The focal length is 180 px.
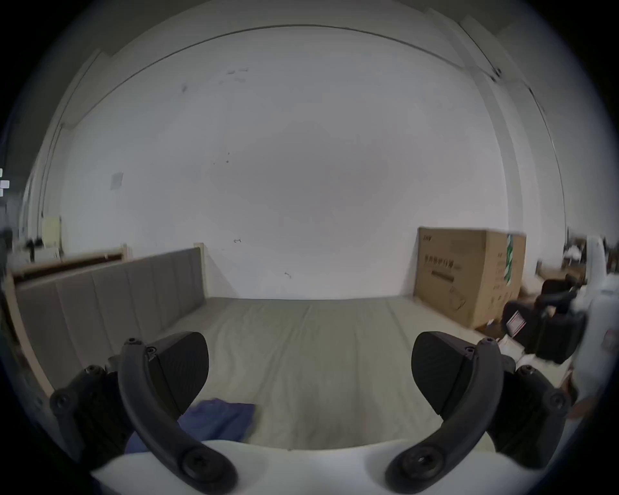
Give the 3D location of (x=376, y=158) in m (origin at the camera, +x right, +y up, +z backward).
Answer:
(0.458, 0.620, -1.108)

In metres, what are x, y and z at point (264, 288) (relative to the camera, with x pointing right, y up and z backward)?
(-0.301, -0.267, -1.166)

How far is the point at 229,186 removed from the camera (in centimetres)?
108.9

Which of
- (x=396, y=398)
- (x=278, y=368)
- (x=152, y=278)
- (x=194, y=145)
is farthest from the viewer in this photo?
(x=194, y=145)

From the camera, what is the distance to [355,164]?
43.79 inches

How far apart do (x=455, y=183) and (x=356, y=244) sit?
1.02 metres

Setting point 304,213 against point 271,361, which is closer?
point 271,361

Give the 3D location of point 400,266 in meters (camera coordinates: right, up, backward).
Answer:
(0.643, -0.130, -1.201)

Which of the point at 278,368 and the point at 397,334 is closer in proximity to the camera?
the point at 278,368

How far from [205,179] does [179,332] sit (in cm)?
96.5

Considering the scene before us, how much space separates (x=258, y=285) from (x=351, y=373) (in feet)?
2.74

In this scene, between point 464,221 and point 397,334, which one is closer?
point 397,334

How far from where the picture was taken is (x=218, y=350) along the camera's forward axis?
1.864 feet

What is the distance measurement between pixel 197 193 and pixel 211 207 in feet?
0.51

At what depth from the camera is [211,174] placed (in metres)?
1.07

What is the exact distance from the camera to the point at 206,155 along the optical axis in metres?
1.05

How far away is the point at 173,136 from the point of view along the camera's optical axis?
100.5cm

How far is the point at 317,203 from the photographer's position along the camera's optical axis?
3.717 feet

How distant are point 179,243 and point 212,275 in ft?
1.13

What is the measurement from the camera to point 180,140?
101.7cm

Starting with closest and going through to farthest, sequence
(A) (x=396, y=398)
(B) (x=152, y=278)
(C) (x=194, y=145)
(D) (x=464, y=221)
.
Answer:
(A) (x=396, y=398), (B) (x=152, y=278), (C) (x=194, y=145), (D) (x=464, y=221)

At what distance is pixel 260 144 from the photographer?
1.07 m

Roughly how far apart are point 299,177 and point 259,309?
84.2cm
